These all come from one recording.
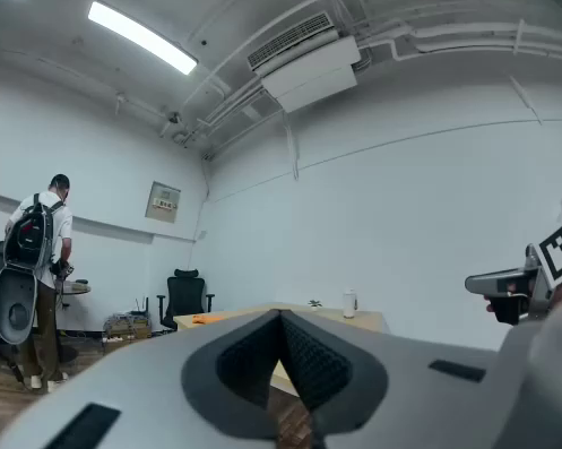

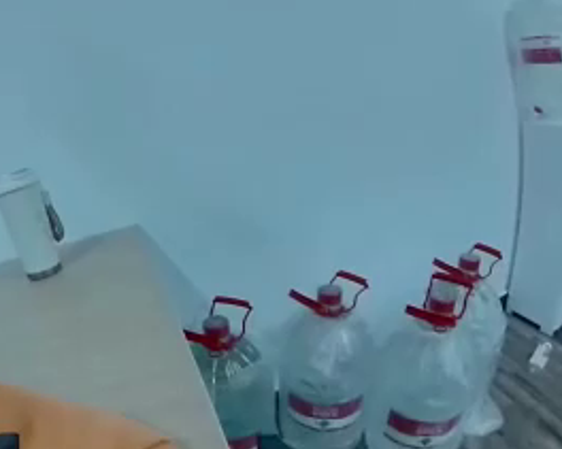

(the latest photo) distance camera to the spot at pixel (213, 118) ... 0.8 m
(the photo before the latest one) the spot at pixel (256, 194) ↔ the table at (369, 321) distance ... 1.8 m
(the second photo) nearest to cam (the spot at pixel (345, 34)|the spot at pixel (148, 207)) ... The spot at pixel (148, 207)
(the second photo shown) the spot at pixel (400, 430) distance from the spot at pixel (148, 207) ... 0.8 m
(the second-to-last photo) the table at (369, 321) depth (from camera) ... 0.9 m
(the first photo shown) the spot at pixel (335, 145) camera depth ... 1.6 m
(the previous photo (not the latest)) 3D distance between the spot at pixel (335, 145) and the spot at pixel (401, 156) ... 0.6 m
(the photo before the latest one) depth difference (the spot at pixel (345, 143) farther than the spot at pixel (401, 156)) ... 0.3 m
